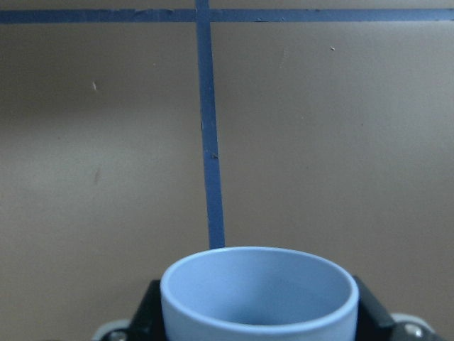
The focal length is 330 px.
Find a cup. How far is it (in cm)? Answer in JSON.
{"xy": [243, 293], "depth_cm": 16.5}
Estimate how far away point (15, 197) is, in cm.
20.6
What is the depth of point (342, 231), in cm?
22.0
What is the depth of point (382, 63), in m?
0.240
